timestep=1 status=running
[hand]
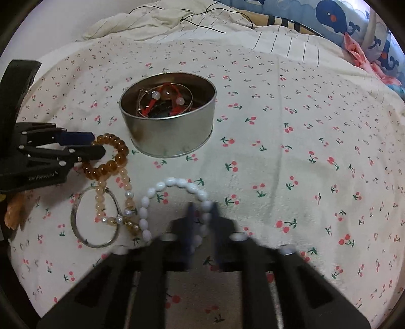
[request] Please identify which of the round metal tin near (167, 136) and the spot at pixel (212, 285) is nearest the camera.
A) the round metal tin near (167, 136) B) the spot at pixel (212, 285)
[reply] B
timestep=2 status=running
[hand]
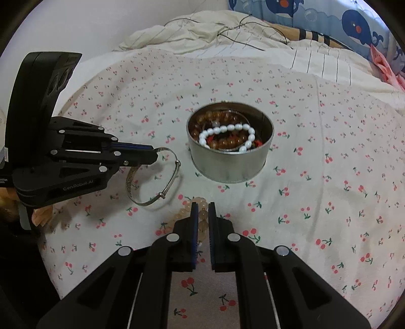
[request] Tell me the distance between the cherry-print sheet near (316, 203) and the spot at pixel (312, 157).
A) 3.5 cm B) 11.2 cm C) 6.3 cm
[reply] C
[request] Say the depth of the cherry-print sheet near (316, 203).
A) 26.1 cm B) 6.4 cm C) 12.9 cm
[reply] C
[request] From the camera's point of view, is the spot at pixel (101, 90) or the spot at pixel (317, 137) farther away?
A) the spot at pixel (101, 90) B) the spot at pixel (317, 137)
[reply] A
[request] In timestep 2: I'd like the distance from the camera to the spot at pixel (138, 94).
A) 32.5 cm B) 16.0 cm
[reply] A
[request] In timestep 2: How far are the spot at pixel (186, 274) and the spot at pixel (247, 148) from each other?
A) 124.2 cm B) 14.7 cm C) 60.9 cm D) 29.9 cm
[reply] B
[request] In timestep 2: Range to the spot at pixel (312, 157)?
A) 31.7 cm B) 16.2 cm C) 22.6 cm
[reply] B
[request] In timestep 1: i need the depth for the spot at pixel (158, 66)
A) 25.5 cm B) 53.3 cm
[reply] A
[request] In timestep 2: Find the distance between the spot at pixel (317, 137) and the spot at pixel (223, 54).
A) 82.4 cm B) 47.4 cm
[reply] B
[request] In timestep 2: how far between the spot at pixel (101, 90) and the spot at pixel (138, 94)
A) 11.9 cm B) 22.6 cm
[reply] A
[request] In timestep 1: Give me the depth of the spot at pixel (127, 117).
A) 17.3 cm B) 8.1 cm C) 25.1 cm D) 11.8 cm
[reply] D
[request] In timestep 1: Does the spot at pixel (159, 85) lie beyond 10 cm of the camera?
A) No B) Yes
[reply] B
